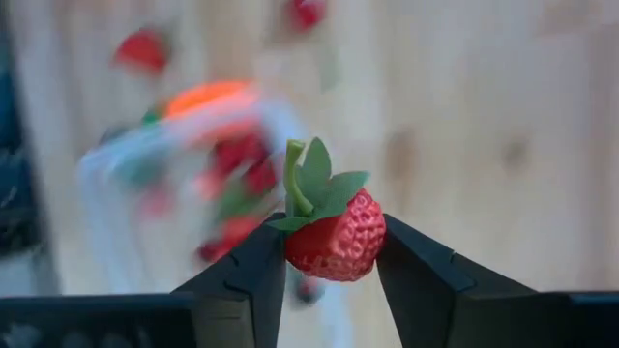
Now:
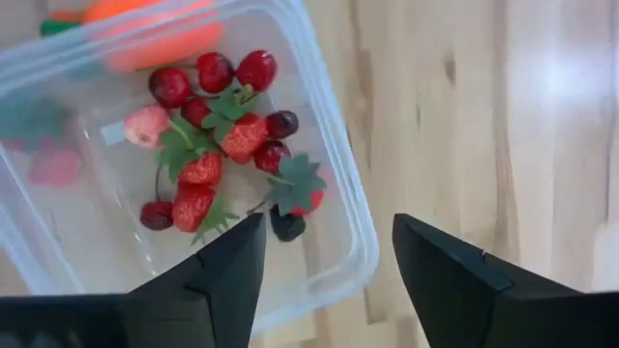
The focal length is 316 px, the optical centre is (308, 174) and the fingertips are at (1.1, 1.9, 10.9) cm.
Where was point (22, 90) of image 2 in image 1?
[131, 161]
